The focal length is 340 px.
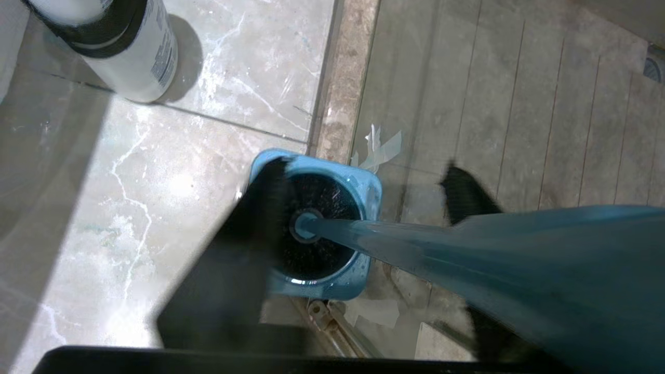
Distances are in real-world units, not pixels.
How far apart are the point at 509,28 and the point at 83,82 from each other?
554 mm

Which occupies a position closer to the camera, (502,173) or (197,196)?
(197,196)

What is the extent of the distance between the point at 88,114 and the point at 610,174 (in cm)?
74.9

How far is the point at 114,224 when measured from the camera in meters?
0.353

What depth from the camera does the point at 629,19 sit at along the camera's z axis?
1.845 feet

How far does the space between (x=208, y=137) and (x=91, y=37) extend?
0.560 ft

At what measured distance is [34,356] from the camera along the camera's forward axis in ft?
1.033

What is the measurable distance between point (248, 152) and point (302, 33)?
16.0cm

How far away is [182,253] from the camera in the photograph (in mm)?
365

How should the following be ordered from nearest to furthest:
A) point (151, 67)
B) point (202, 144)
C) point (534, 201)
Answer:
point (151, 67), point (202, 144), point (534, 201)

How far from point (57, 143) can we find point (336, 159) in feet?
0.953

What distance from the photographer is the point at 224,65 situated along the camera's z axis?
0.382 meters

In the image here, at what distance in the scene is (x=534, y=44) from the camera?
1.652ft

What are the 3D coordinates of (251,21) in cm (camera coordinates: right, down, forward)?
(-9.8, -19.7, 39.4)

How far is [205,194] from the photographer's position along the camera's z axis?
0.374 meters

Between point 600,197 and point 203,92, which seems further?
point 600,197

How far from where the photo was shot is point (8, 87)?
1.095 feet

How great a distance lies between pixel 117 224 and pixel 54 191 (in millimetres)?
68

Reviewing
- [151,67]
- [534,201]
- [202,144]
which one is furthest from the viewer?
[534,201]

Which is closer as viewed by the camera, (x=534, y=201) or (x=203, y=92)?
(x=203, y=92)

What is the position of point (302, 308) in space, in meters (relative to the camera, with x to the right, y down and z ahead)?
(-0.036, 0.136, 0.372)

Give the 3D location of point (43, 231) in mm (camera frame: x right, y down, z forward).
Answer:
(-297, 45, 336)

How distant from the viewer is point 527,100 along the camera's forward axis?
0.491 meters
